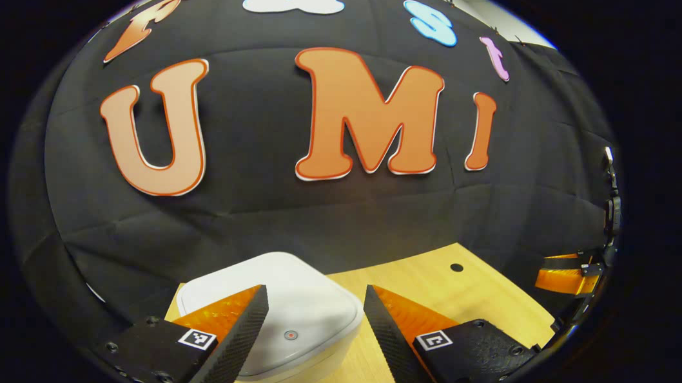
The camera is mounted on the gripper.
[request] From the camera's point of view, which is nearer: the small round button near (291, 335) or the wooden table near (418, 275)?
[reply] the small round button
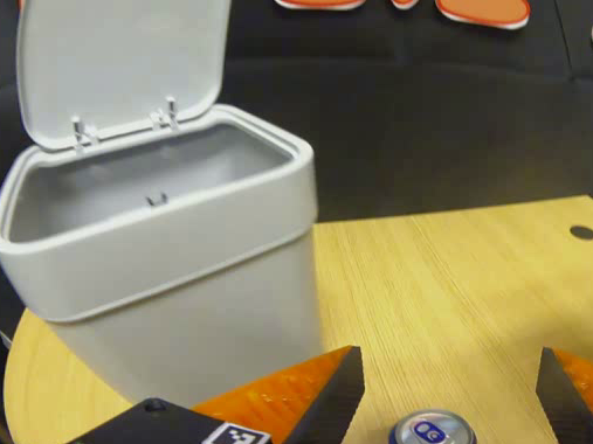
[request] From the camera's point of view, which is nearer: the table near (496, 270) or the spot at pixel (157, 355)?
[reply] the spot at pixel (157, 355)
